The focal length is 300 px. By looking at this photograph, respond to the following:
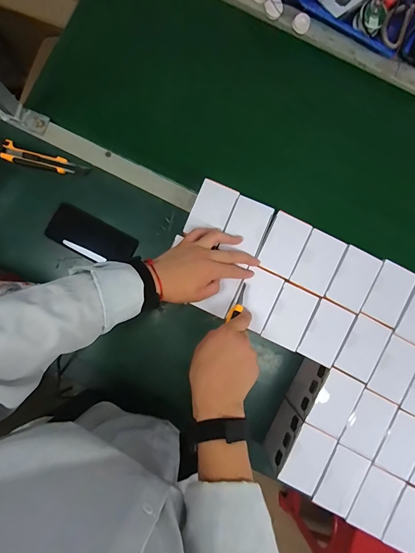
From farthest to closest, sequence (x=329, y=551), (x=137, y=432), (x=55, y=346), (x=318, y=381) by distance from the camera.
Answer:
(x=329, y=551)
(x=318, y=381)
(x=137, y=432)
(x=55, y=346)

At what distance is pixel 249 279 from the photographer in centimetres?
49.0

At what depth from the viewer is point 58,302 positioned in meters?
0.333

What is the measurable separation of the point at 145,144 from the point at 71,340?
2.138ft

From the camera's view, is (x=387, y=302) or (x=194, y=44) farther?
(x=194, y=44)

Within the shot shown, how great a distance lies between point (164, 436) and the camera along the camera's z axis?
482mm

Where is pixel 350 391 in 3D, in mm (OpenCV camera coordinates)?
(231, 186, 490)

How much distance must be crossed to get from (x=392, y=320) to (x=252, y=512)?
0.362m

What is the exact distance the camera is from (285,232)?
49.9cm

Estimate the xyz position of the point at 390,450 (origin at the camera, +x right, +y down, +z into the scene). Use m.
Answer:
(0.295, 0.281, 0.487)

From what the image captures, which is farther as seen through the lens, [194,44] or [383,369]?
[194,44]

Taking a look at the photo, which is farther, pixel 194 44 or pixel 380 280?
pixel 194 44

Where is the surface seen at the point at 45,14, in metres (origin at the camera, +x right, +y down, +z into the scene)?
(-0.670, -1.085, 1.251)

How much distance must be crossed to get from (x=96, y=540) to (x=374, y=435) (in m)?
0.438

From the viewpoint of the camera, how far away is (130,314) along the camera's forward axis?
389 mm

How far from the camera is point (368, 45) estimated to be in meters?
0.617

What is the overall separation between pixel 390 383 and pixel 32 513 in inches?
19.78

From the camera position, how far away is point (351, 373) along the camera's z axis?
49.2cm

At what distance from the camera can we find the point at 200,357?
38.0cm

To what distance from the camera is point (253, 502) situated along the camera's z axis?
306 mm

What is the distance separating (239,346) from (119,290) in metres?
0.166

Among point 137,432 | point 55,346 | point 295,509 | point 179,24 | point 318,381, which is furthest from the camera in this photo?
point 295,509

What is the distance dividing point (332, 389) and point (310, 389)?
3.8cm
